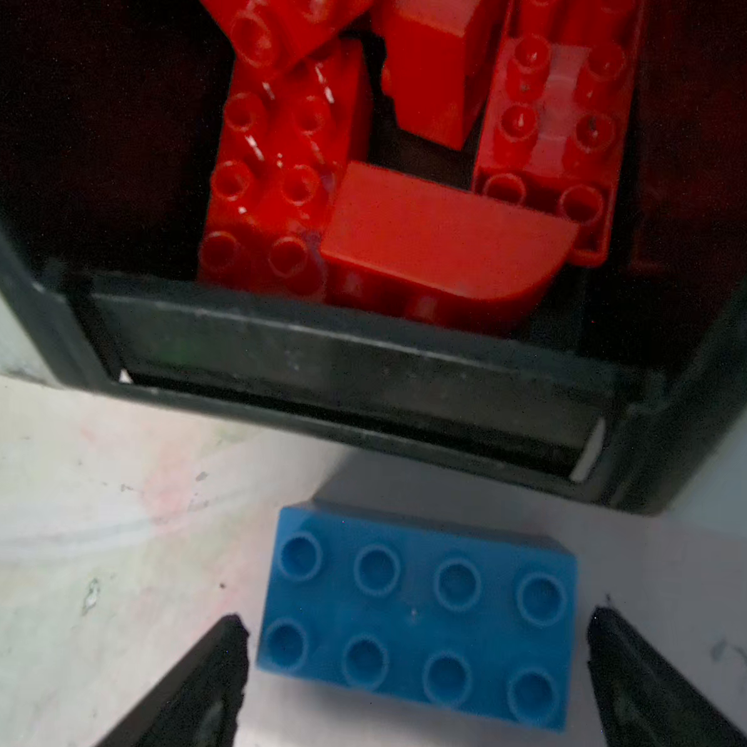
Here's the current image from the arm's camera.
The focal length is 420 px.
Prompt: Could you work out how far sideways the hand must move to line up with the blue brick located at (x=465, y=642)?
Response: Right by 1.1 centimeters.

